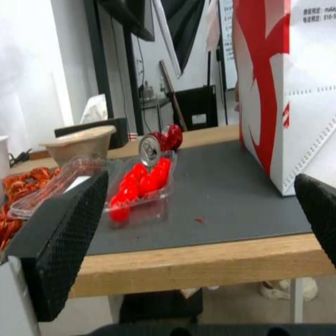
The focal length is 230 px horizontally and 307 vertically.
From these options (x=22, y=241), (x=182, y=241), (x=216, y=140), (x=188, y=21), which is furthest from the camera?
(x=188, y=21)

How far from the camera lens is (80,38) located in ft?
3.139

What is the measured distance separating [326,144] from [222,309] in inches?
41.37

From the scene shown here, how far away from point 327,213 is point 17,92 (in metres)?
1.068

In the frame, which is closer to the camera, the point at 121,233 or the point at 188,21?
the point at 121,233

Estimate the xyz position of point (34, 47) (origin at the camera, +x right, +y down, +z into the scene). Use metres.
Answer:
(-0.492, -0.333, 0.858)

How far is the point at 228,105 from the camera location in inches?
101.16

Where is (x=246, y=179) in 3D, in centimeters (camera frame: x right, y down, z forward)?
(12.2, 1.4, 34.7)

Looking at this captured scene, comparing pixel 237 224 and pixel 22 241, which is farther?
pixel 237 224

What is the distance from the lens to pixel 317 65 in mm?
243

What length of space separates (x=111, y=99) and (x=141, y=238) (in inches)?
34.38

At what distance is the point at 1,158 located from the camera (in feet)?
1.779

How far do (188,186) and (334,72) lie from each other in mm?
227

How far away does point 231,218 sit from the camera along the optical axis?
262mm

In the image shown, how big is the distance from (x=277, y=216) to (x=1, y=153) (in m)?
0.592

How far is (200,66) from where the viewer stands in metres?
2.678

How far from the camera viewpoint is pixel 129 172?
0.392 m

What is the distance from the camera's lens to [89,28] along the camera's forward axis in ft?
3.060

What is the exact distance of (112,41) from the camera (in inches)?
44.35

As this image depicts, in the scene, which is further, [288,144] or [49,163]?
[49,163]

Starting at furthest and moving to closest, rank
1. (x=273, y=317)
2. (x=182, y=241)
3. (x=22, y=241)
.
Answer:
(x=273, y=317)
(x=182, y=241)
(x=22, y=241)

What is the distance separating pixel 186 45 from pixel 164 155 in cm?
94.8

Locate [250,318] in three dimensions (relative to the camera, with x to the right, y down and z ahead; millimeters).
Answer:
(398, 550, 1072)
